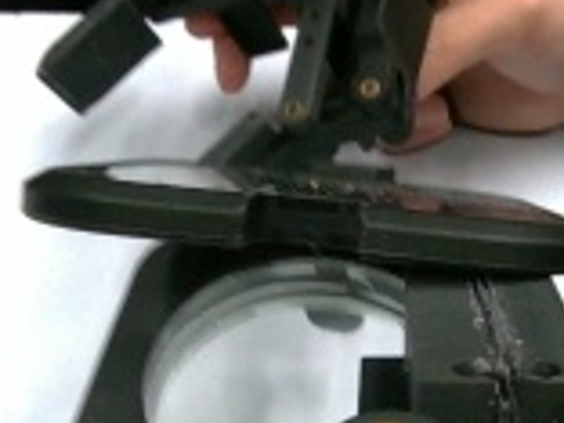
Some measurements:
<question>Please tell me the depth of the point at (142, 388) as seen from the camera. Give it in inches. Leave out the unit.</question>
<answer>4.6</answer>
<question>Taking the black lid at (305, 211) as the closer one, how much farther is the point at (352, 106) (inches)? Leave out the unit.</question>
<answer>4.1</answer>
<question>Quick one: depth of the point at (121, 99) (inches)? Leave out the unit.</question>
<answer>13.8</answer>
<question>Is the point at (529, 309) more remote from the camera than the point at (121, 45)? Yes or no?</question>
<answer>No.</answer>
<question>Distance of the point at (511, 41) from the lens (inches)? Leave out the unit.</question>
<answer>10.2</answer>
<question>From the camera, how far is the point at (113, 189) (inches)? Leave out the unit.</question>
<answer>4.4</answer>
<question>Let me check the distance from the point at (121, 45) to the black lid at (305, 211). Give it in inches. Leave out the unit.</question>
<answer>7.5</answer>
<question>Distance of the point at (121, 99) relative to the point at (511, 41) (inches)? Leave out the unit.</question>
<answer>6.7</answer>
